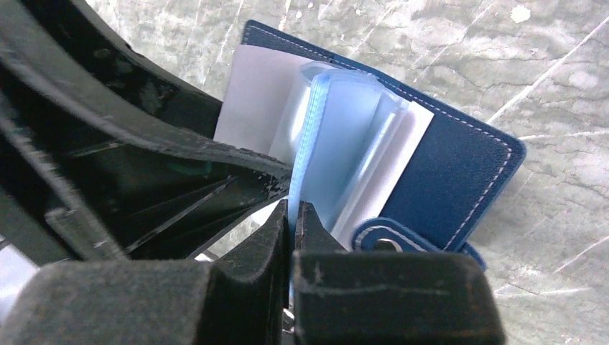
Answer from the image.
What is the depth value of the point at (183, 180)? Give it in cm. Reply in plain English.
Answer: Looking through the camera, the point at (183, 180) is about 12.1cm away.
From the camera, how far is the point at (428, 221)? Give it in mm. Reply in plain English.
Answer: Relative to the camera, the point at (428, 221) sits at a depth of 156mm.
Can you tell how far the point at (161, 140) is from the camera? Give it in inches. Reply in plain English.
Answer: From the lens, the point at (161, 140) is about 3.8in away.
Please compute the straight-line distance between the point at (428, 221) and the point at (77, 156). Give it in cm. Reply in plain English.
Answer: The point at (428, 221) and the point at (77, 156) sit about 14.6cm from each other.
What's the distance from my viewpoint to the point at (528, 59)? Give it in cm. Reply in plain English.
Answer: The range from the camera to the point at (528, 59) is 14.1cm.
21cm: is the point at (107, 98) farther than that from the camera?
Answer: no
